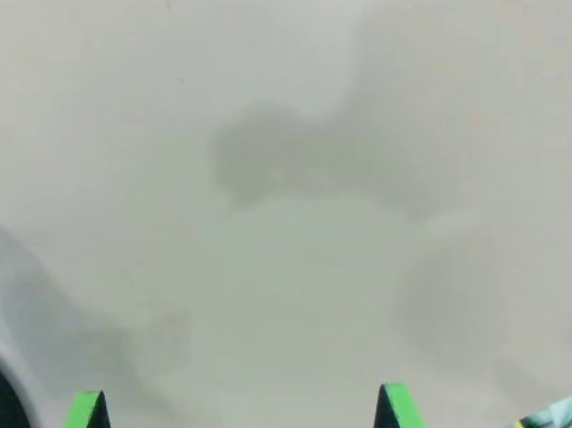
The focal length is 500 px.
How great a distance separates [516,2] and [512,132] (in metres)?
0.065

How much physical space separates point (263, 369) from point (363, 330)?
2.78 inches

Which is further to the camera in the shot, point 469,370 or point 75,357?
point 75,357

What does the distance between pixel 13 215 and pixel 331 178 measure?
7.83 inches

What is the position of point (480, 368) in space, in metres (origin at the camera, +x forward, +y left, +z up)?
(0.291, -0.125, -0.095)

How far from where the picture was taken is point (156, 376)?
0.326 meters

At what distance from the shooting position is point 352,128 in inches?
9.53

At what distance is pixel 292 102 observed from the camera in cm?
24.0

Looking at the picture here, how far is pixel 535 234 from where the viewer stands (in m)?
0.251

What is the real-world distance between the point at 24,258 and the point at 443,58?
278 mm

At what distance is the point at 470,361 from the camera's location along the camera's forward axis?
0.949 ft

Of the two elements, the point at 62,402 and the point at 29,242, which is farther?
the point at 62,402

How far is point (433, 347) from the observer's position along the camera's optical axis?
288 millimetres

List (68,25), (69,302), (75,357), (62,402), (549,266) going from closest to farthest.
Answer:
(68,25), (549,266), (69,302), (75,357), (62,402)

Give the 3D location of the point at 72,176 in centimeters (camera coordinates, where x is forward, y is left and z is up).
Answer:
(27.0, 12.2, 2.3)

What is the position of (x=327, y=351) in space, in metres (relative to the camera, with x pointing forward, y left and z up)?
(0.298, -0.026, -0.084)

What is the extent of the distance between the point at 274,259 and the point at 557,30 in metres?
0.193

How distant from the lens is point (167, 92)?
9.62 inches

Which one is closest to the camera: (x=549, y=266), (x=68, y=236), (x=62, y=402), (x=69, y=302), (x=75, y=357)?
(x=549, y=266)

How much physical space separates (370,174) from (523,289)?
0.375ft

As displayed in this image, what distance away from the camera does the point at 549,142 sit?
23.1 cm

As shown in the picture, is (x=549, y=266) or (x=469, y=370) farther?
(x=469, y=370)

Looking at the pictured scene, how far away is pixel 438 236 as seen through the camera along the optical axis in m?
0.259
